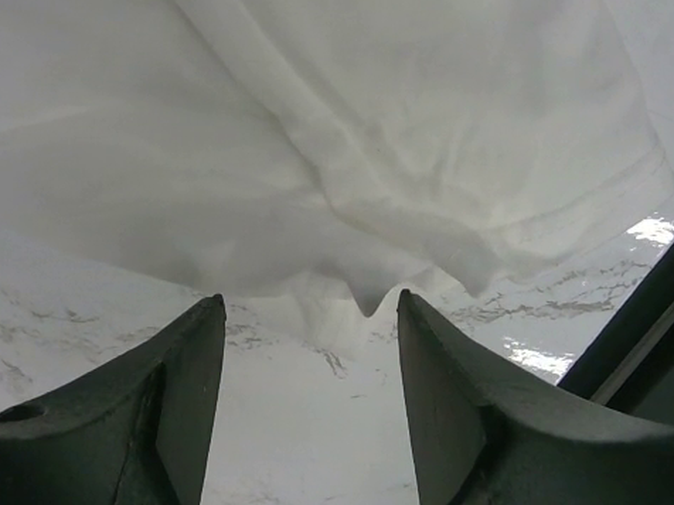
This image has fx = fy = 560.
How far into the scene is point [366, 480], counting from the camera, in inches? Estimated at 10.7 in.
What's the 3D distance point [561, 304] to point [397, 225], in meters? About 0.081 m, straight-line.
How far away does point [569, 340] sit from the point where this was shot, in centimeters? Close to 23.1 cm.
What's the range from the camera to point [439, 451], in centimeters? I'd estimate 10.2 cm.
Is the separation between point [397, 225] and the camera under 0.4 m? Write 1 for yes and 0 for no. 1
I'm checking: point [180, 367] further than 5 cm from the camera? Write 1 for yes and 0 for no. 1
